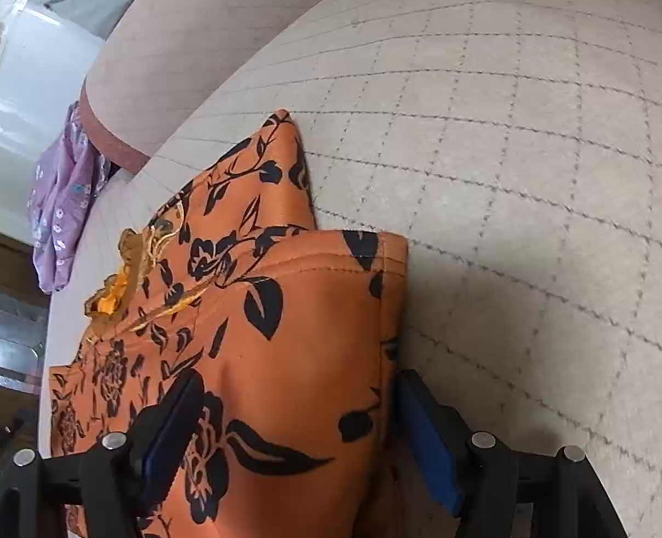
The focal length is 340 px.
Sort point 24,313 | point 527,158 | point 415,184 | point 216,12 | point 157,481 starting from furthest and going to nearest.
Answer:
point 24,313 → point 216,12 → point 415,184 → point 527,158 → point 157,481

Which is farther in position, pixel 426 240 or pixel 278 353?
pixel 426 240

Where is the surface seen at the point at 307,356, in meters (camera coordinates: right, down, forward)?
(-0.007, 0.028, 0.105)

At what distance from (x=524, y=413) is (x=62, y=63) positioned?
0.993 metres

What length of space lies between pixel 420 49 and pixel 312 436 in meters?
0.216

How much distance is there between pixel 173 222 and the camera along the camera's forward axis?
26.3cm

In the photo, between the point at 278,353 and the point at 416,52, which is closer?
the point at 278,353

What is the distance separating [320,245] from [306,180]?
82 mm

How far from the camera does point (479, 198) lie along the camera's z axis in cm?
12.7

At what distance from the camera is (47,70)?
50.9 cm

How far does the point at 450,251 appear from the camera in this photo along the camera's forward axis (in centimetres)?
12.8

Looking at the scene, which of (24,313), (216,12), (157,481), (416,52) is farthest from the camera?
(24,313)

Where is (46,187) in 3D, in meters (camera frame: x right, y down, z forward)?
(-0.715, -0.218, 0.614)

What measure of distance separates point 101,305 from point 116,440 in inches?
13.22

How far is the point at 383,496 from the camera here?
100 mm

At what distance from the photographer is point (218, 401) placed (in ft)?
0.367

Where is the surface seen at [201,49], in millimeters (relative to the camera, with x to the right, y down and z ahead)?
(-172, -313, 375)

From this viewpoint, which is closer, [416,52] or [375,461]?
[375,461]

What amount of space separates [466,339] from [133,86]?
561mm

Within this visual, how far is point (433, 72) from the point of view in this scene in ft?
0.535

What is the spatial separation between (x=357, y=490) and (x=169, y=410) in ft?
0.212

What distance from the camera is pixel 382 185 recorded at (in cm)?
16.1

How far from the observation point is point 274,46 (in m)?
0.328
